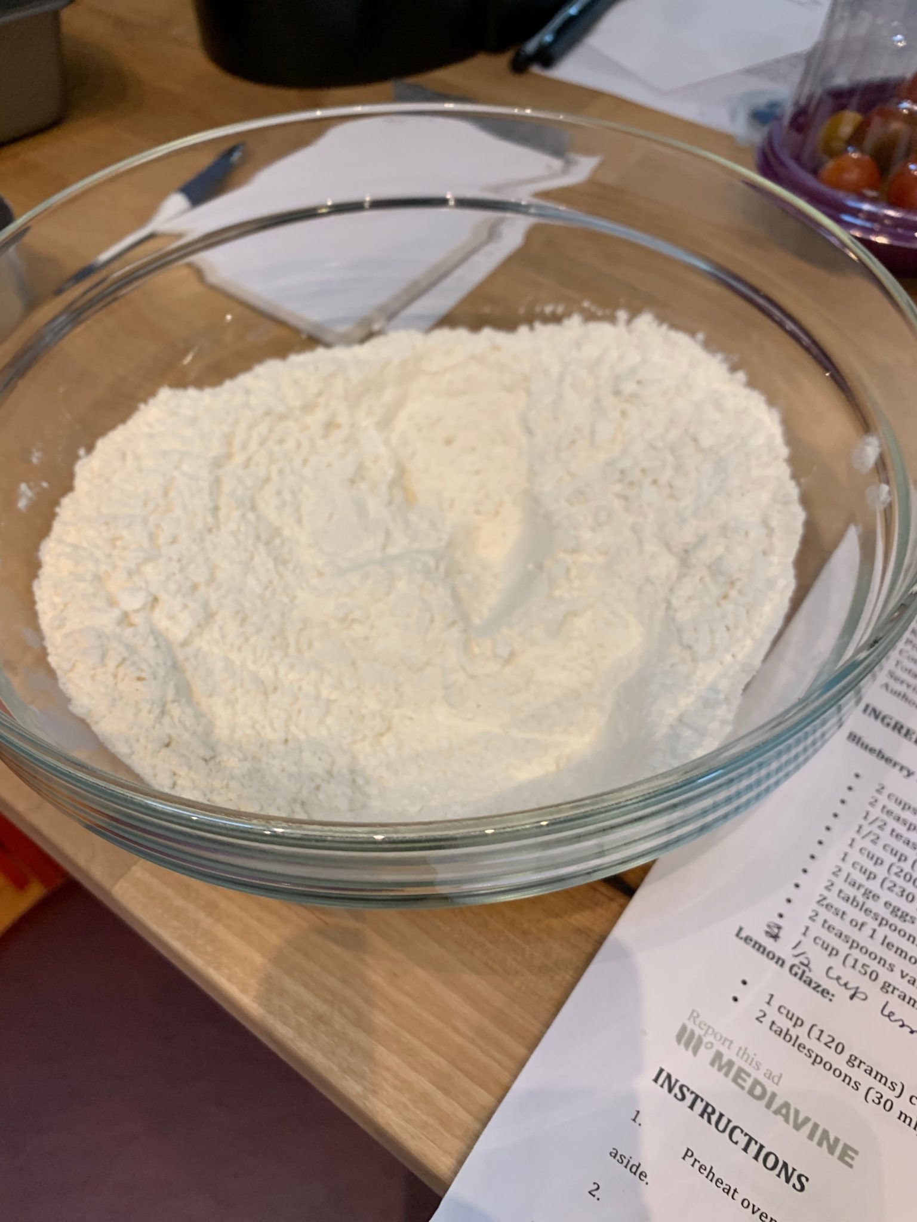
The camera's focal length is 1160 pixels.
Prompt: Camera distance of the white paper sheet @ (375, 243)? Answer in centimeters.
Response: 43.2 centimeters.

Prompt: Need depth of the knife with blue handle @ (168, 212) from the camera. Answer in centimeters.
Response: 41.1 centimeters.

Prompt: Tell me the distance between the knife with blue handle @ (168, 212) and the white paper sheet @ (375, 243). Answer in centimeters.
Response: 7.5 centimeters.

